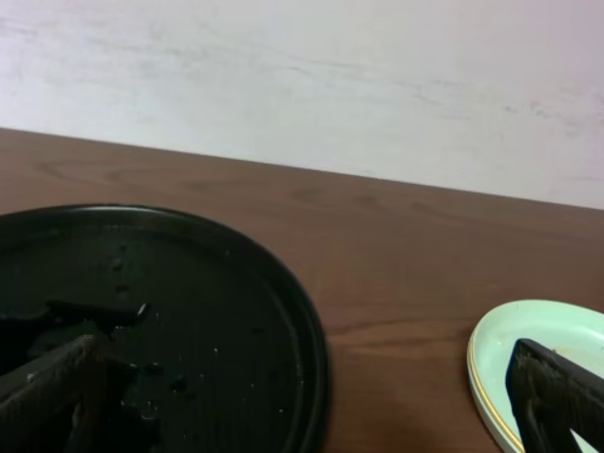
1. Compute the depth of point column 45, row 150 in camera coordinates. Measure in cm. Tell me briefly.
Point column 45, row 150 sits about 55 cm away.
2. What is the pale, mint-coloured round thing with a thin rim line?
A plate or shallow dish
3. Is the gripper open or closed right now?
Open
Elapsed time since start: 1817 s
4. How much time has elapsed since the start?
1817 seconds
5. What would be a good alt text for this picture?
A robot gripper's view of a wooden table holding a dark round tray and a pale plate.
